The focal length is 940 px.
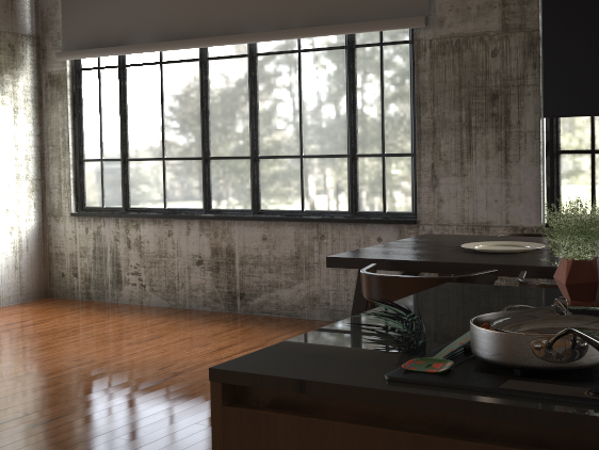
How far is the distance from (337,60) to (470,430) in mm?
7661

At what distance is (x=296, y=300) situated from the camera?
9.36 meters

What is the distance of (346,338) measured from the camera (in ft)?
6.83

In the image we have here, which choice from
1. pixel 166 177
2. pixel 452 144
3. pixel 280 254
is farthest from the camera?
pixel 166 177

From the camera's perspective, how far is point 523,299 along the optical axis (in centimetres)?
256

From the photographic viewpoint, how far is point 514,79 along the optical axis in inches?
318

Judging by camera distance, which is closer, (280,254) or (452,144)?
(452,144)

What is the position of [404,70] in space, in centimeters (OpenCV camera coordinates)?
(97, -142, 869)

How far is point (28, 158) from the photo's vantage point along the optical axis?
10.7 meters

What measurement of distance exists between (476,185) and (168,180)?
350 cm

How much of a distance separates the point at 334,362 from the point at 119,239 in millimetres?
8844

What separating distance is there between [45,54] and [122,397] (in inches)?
220

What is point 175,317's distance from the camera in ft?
31.4

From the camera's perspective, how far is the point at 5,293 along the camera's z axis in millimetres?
10499

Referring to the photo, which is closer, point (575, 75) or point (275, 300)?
point (575, 75)

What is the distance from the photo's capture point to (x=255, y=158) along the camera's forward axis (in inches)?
377

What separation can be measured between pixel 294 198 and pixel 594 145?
2.95 metres

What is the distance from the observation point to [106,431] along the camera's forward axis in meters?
5.73

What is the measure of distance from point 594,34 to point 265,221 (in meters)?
3.59

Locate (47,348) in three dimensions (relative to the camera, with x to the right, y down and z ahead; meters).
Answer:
(-2.18, 1.07, 8.19)

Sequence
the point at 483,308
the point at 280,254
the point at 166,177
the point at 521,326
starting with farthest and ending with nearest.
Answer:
the point at 166,177, the point at 280,254, the point at 483,308, the point at 521,326

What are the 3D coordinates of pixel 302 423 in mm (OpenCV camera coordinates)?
(5, 361, 1734)

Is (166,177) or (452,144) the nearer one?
(452,144)
